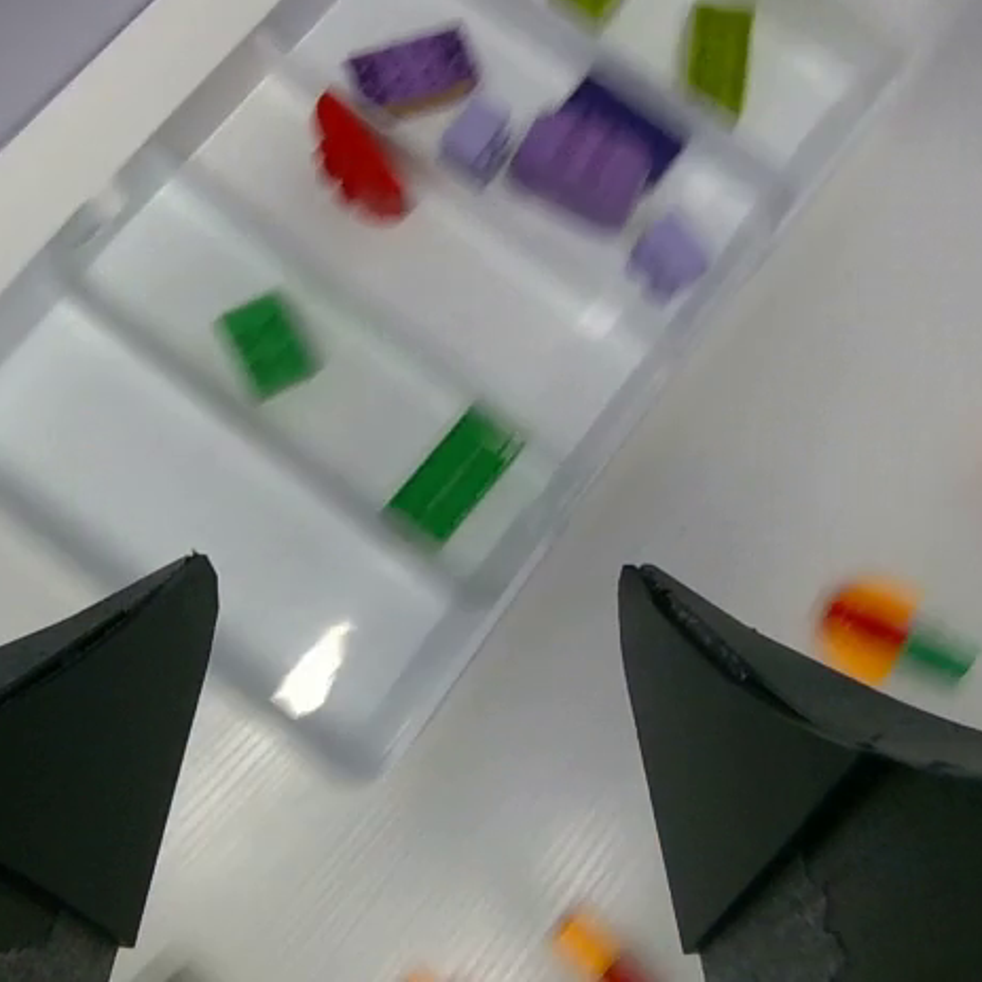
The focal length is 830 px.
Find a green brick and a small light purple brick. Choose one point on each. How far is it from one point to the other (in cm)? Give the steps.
Green brick: pixel (261, 331), depth ≈ 38.8 cm
Small light purple brick: pixel (477, 136), depth ≈ 39.5 cm
Gap across the image ≈ 13.9 cm
Depth gap = 39.5 - 38.8 = 0.7 cm
Straight-line distance = √(gap across the image² + depth gap²) = √(13.9² + 0.7²) = 13.9 cm
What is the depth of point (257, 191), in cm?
42.0
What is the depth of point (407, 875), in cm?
37.0
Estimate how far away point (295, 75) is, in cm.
42.2
